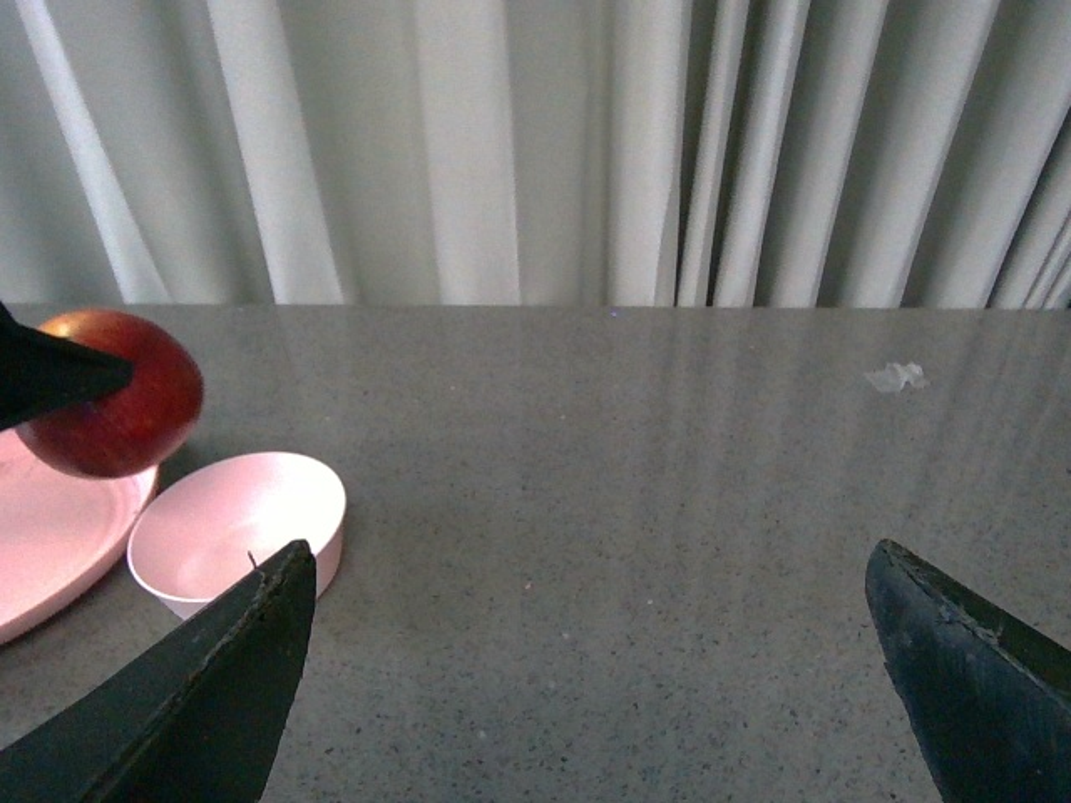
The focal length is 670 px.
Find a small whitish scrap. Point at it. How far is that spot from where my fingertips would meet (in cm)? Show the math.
Where the fingertips would meet: at (588, 559), depth ~ 10.0 cm
Small whitish scrap: at (891, 380), depth ~ 59.1 cm
Ahead = object depth - fingertip depth = 59.1 - 10.0 = 49.1 cm
Right of the fingertips ~ 30.9 cm
Down from the fingertips ~ -4.8 cm
Distance = sqrt(ahead**2 + right**2 + down**2) = sqrt(49.1**2 + 30.9**2 + (-4.8)**2) = 58.2 cm
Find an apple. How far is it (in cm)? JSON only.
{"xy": [121, 434], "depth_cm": 24.5}
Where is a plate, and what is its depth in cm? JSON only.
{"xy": [64, 526], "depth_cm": 43.2}
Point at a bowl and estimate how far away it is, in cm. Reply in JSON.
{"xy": [240, 509], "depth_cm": 42.8}
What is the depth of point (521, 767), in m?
0.304
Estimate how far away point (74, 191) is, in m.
0.678
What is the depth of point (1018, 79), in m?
0.572
